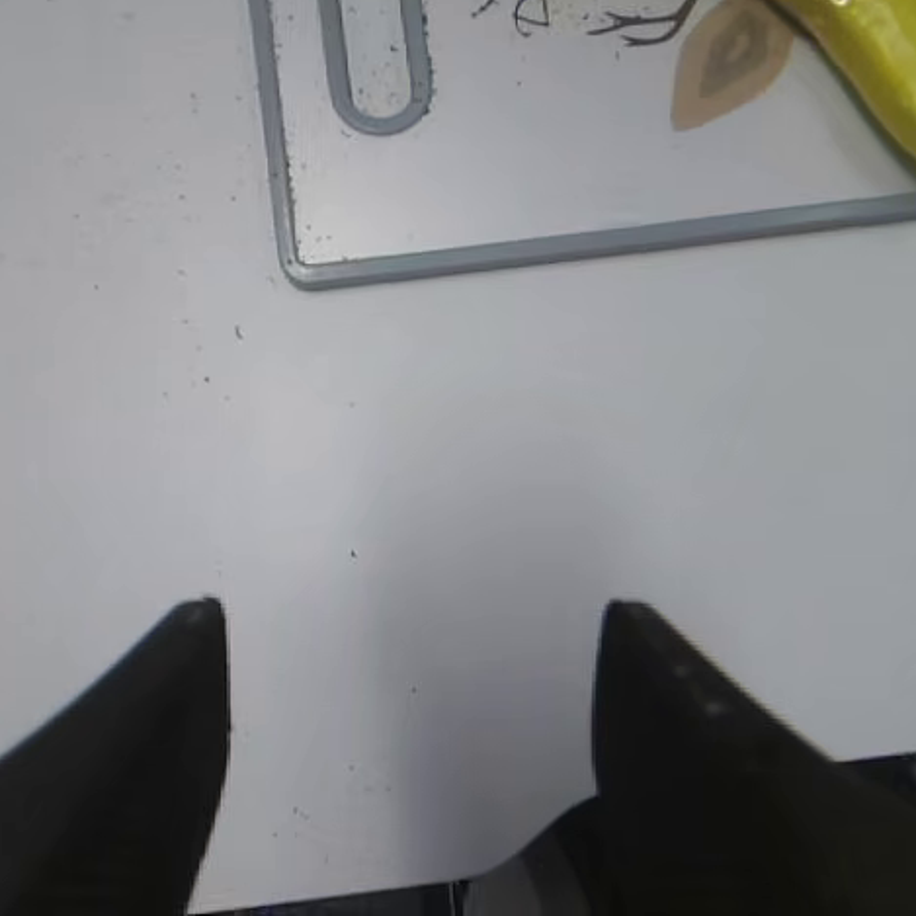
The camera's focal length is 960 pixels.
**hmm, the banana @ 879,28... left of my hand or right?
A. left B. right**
B

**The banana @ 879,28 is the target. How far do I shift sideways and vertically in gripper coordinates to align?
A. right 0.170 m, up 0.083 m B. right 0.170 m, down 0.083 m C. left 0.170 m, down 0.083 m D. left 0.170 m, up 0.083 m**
A

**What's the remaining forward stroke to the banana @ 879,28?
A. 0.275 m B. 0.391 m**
A

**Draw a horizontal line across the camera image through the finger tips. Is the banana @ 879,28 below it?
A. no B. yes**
A

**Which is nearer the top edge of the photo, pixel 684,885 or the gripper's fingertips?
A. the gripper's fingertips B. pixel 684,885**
A

